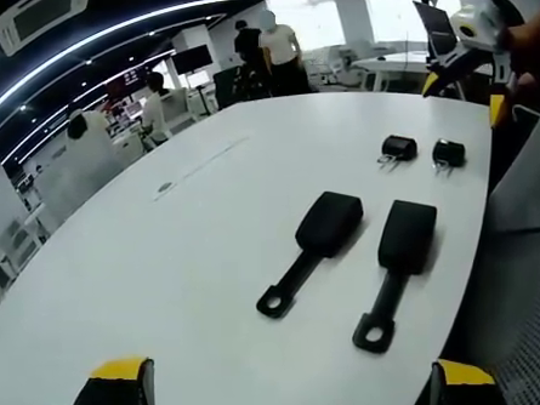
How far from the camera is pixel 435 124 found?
454 mm

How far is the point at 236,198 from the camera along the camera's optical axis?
1.375ft

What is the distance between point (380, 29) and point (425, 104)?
3755 millimetres

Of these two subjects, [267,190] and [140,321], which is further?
[267,190]

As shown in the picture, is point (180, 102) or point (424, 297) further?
point (180, 102)

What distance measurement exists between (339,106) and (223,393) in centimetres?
74.1

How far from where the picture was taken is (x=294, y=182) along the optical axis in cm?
40.1

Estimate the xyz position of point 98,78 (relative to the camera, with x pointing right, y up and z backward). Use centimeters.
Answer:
(-378.2, 287.7, -428.2)

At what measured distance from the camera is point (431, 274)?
0.648 ft

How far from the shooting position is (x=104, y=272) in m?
0.38

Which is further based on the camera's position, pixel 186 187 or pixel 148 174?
pixel 148 174

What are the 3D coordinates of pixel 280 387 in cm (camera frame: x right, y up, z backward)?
(0.6, -14.2, -16.1)

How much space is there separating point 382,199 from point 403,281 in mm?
130

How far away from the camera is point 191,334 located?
8.98 inches

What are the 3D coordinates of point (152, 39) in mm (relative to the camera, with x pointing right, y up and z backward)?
(-2635, 3696, -4441)

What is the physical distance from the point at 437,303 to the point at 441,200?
5.91 inches

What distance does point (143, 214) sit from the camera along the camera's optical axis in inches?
19.97

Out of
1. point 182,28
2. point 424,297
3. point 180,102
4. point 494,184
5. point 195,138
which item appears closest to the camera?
point 424,297

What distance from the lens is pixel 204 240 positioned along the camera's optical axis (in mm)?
351

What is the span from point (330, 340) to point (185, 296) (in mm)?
175

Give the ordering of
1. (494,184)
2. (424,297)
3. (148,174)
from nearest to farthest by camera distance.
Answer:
(424,297) < (494,184) < (148,174)

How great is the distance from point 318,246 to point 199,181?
0.36 meters

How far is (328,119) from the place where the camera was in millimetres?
622
